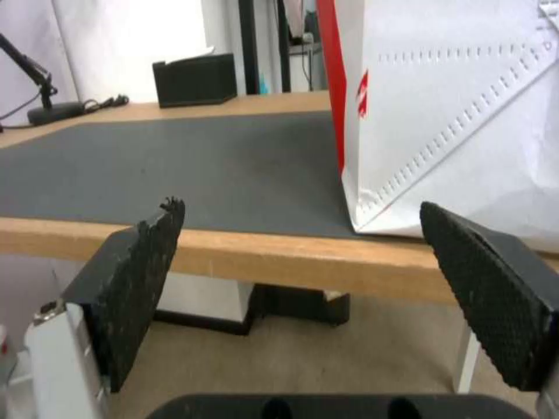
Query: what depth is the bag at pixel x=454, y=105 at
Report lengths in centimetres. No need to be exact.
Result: 19 centimetres
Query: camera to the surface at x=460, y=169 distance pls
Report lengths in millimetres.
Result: 195 millimetres
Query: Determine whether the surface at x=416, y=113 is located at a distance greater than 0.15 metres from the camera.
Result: yes
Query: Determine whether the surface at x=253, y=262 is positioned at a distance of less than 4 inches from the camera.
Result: no
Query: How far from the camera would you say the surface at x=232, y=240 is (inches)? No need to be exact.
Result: 10 inches
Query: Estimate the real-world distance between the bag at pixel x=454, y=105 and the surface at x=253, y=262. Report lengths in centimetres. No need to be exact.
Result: 17 centimetres
